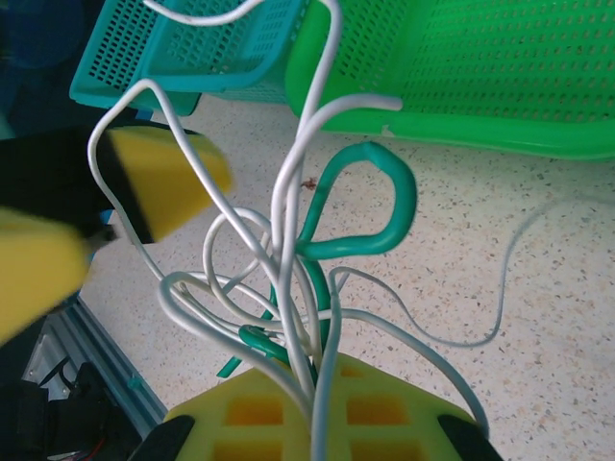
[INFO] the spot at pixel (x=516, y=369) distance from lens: 9.2 inches
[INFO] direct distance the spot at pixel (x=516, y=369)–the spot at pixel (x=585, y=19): 9.5 inches
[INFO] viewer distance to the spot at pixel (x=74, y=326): 24.5 inches
